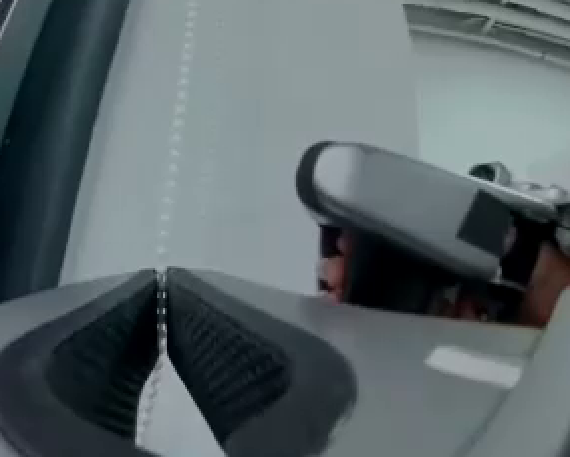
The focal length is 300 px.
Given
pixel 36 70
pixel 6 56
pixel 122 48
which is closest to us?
pixel 6 56

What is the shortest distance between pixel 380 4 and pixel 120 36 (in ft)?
0.682

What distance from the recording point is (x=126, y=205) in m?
0.180

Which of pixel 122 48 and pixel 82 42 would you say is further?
pixel 122 48

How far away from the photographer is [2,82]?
0.105m

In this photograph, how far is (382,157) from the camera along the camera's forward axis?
0.105 m

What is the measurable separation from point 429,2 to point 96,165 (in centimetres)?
215.5

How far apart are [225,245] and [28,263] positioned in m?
0.123

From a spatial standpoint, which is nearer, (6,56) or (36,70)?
(6,56)

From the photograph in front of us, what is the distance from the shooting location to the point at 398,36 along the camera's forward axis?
19.9 centimetres

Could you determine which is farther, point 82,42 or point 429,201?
point 82,42

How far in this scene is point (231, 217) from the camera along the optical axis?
188 mm

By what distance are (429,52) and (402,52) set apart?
218.4cm

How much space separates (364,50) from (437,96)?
6.778ft

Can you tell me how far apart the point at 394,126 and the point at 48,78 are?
233 millimetres

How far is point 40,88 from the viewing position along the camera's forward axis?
0.433 feet

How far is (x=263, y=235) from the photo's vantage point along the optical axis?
0.625ft

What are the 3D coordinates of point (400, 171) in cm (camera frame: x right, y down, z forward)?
(3.9, -1.7, 10.5)

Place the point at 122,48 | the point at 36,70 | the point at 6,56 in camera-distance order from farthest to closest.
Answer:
the point at 122,48 > the point at 36,70 > the point at 6,56

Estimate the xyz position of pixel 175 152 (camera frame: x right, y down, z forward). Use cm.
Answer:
(-6.9, -4.8, 18.3)

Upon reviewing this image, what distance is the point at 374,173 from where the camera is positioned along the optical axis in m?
0.105

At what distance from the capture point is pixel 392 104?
198 millimetres

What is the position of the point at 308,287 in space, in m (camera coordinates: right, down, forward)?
(0.015, 0.035, 0.194)
